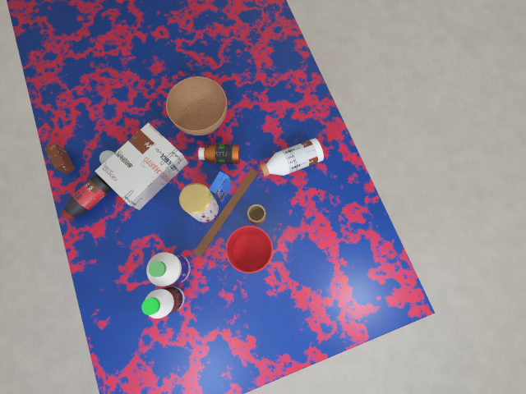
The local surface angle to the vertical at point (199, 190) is 89°.
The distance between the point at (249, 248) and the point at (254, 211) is 89 millimetres.
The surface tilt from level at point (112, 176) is 0°.
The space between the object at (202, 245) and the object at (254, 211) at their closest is 37 millimetres.
